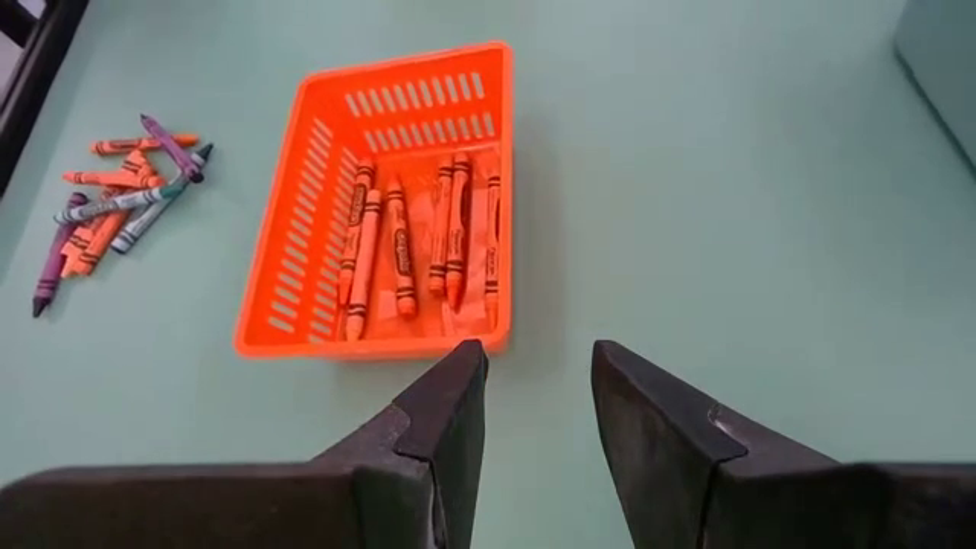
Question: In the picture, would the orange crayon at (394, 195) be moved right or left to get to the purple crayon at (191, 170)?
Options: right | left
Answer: left

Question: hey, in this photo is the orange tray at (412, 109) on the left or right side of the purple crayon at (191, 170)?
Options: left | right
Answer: right

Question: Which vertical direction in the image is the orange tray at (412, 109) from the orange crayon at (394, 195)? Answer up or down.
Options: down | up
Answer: up

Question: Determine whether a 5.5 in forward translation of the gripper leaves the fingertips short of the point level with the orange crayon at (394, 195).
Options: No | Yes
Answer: Yes

